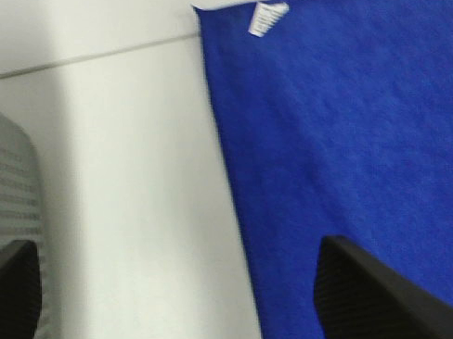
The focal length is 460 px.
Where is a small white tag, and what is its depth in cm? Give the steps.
Position in the image: (267, 14)
Edges: (248, 30), (275, 4)
Size in the image = √((275 − 248)² + (30 − 4)²) = 37 px
Actual size ≈ 3.3 cm
Distance from the camera = focal length × actual size ÷ size in the image = 460 × 3.3 ÷ 37 = 41.0 cm
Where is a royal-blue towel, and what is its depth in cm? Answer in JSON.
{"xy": [343, 108], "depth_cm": 38.1}
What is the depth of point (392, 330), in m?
0.085
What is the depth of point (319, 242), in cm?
36.4
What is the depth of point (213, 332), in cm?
35.9
